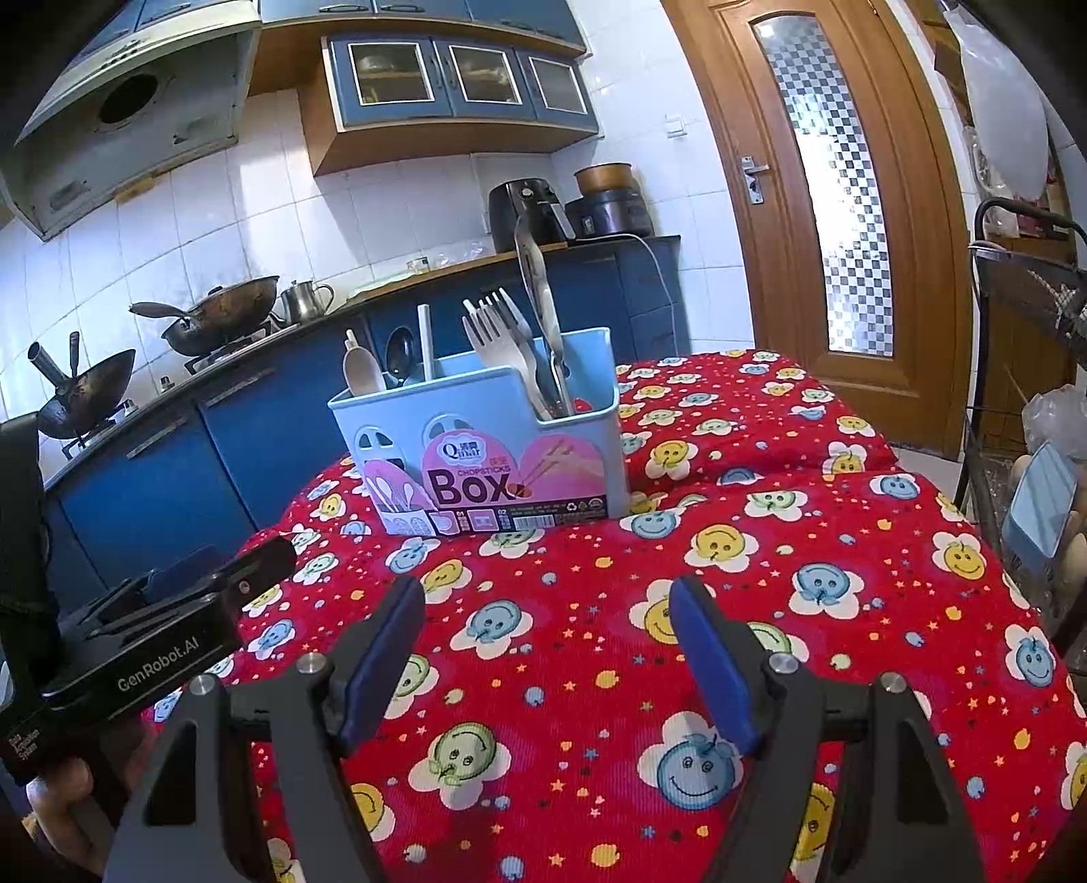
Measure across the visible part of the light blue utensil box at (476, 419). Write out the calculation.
True size: about 12.5 cm
Edge pixels: (466, 352), (494, 531)
Size in pixels = sqrt((494 - 466)^2 + (531 - 352)^2) = 181 px
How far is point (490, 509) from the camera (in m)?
0.264
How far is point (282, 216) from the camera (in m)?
0.913
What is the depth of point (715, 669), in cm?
7.8
